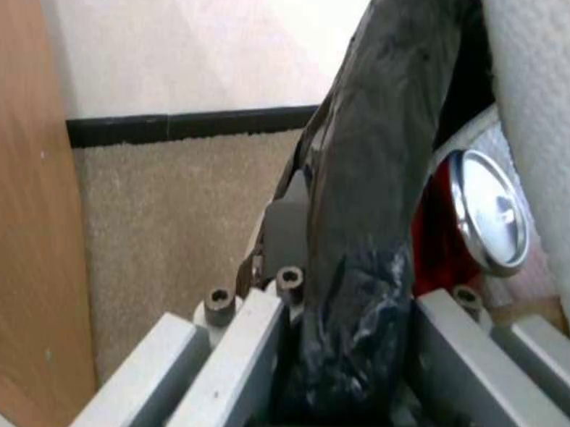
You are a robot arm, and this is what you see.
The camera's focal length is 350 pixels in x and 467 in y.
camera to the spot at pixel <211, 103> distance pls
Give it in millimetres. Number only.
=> 664
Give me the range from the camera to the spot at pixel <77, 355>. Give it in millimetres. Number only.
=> 380
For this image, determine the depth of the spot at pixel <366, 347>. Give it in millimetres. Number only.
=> 77
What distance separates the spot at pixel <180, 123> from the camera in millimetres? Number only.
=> 666
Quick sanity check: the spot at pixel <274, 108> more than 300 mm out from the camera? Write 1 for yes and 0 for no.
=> 1
